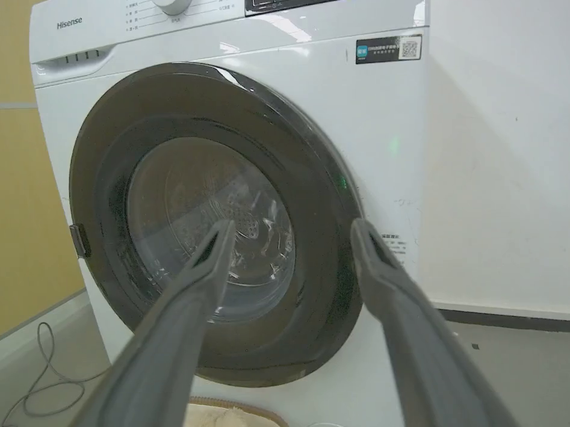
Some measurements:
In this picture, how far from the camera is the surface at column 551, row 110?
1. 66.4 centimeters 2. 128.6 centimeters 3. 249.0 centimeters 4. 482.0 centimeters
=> 1
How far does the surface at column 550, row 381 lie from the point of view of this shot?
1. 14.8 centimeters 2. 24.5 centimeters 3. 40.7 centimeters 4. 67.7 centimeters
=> 4
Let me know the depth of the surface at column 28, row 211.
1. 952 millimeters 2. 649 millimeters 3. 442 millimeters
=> 1
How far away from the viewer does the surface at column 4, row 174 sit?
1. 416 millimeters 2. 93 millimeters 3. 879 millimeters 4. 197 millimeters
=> 3
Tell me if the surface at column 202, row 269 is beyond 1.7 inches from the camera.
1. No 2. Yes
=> 2
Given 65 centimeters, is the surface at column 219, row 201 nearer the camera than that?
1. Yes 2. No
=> 1
